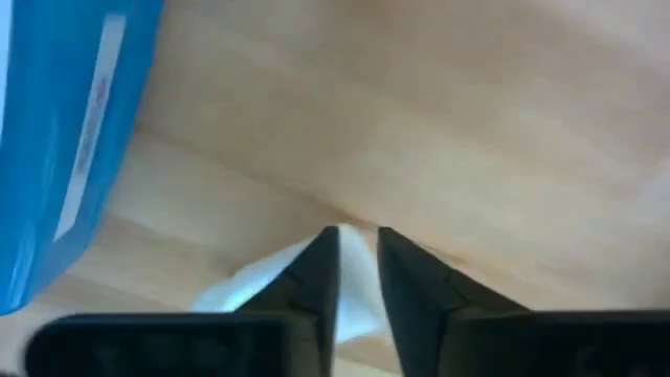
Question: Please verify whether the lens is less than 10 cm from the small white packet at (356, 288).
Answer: nope

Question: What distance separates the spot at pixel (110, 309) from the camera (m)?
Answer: approximately 0.165 m

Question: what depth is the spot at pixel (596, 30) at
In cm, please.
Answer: approximately 10.5 cm

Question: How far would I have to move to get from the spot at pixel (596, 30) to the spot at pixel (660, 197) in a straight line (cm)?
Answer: approximately 7.5 cm

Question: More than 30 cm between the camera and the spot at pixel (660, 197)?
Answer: nope

